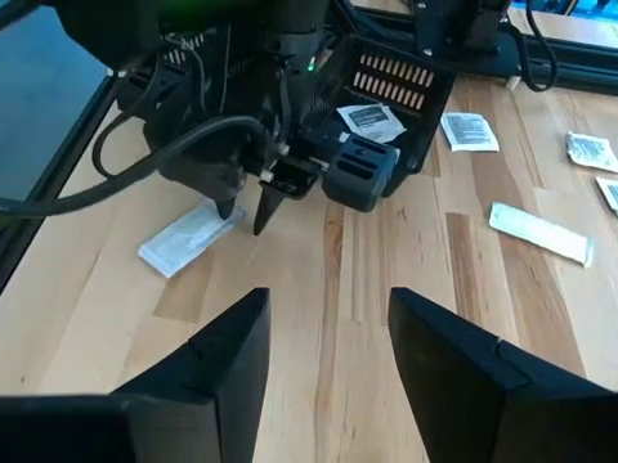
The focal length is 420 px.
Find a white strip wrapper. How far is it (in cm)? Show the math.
Pixel: (515, 223)
Opposite edges: (491, 212), (593, 255)
Size in the image = √((593 - 491)² + (255 - 212)²) = 111 px
True size ≈ 9.0 cm
Depth = focal length · true size / size in the image = 420 · 9.0 / 111 = 34.1 cm
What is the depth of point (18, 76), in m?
1.55
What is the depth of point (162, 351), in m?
0.27
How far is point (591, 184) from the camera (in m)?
0.40
